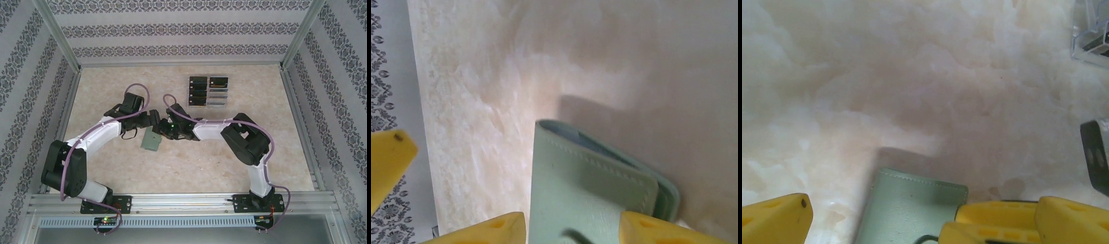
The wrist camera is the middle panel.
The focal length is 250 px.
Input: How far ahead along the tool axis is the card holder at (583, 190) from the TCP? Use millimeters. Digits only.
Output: 13
